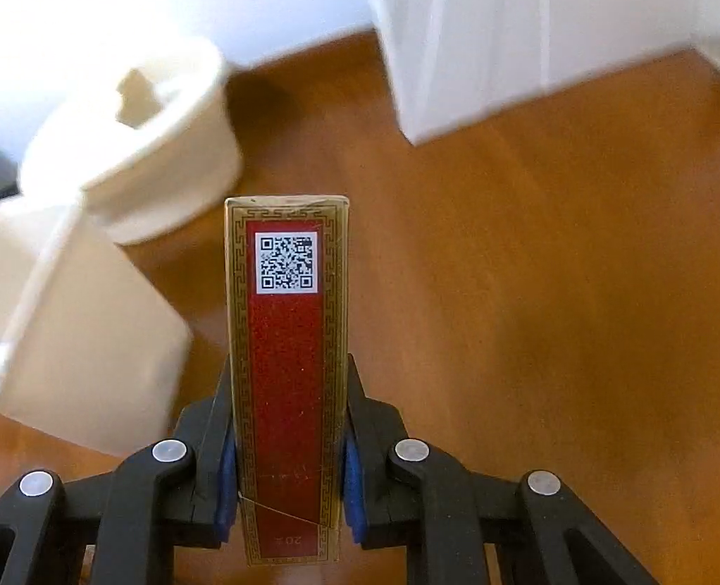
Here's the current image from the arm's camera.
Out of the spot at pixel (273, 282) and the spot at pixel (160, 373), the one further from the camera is the spot at pixel (160, 373).
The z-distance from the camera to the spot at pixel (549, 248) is 20 inches.
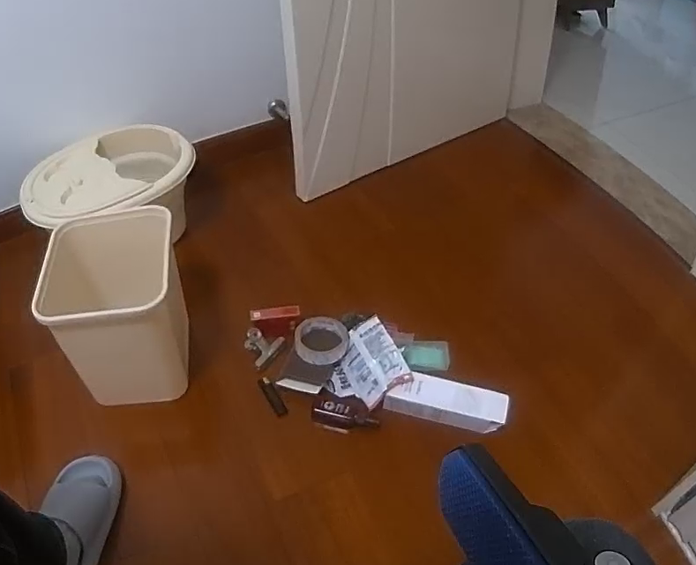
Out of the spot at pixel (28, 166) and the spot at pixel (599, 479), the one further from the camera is the spot at pixel (28, 166).
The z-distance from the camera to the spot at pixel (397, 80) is 49 inches.
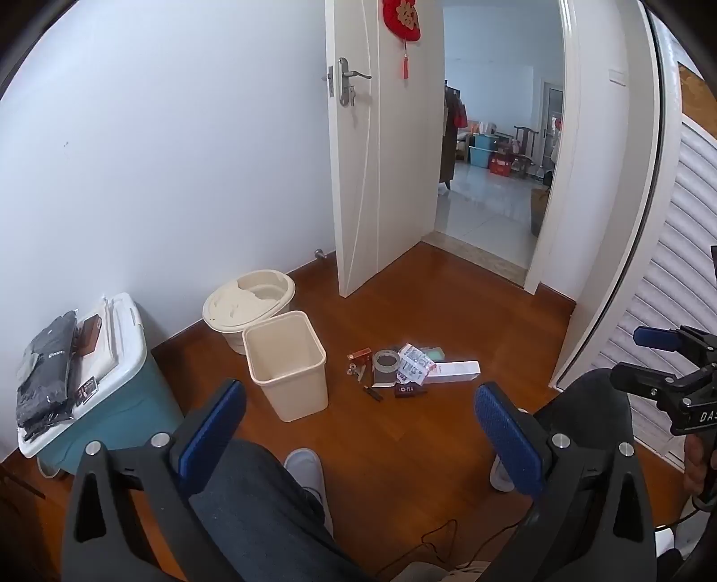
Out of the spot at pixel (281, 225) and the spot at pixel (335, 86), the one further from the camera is the spot at pixel (281, 225).
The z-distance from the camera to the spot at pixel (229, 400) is 4 inches.
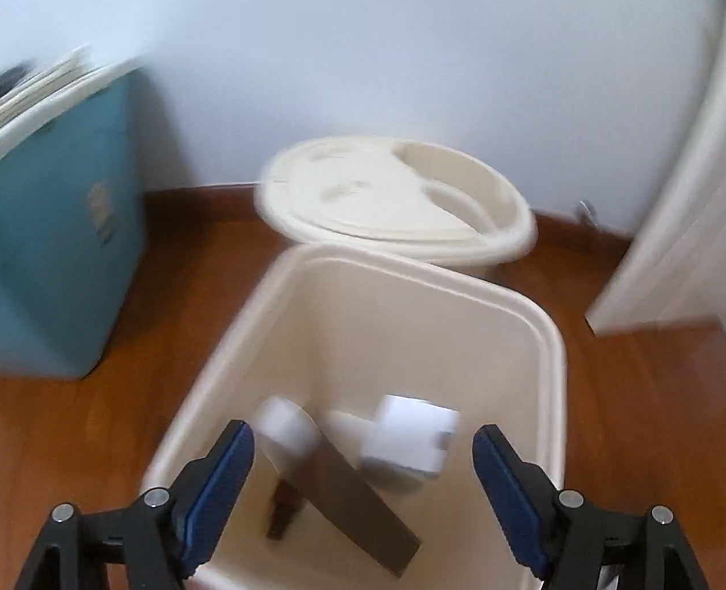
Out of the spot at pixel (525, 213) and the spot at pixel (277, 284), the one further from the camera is the spot at pixel (525, 213).
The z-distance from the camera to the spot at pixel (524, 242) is 17 inches.
